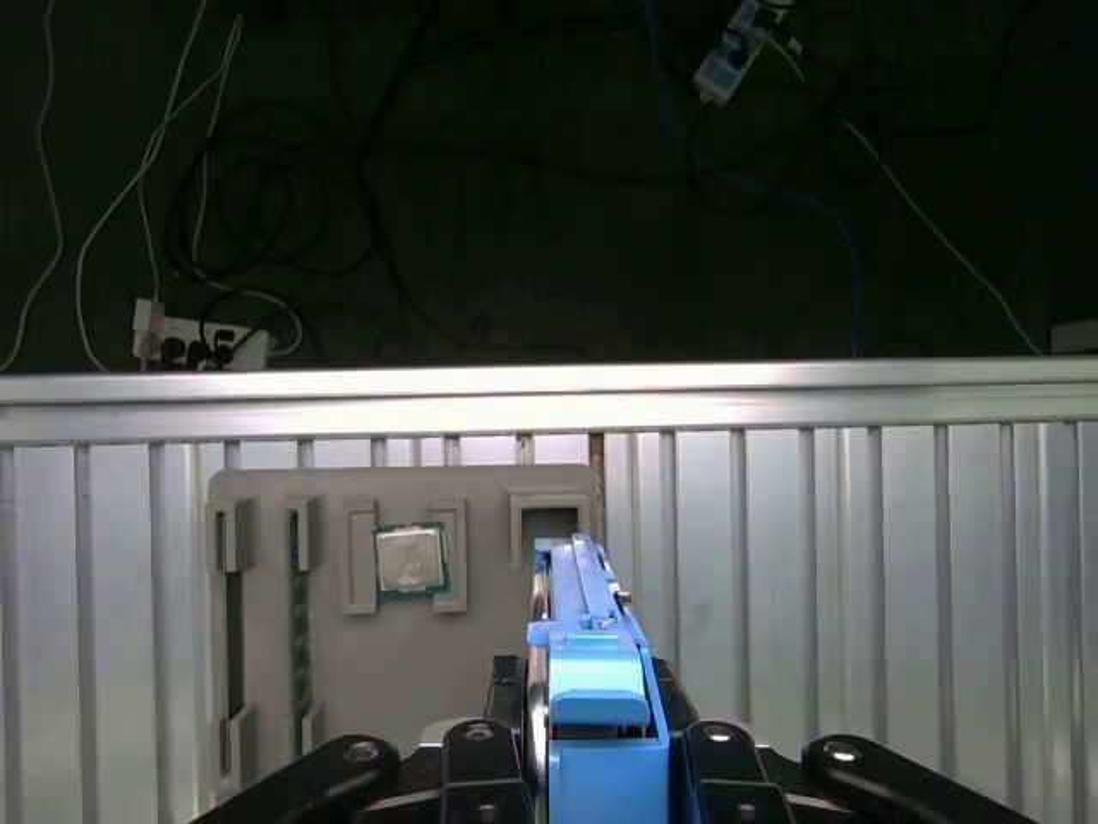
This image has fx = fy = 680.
Prompt: In the real world, how wide is the chip? No need to be exact.
Response: 3 centimetres

Prompt: What's the distance from my viewpoint to the disk? No need to be exact.
Response: 17 centimetres

Prompt: What's the depth of the ribbed counter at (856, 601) in this frame? No need to be exact.
Response: 38 centimetres

Prompt: I want to know how far the grey tray at (482, 634) is from the ribbed counter. No need to be exact.
Response: 21 centimetres

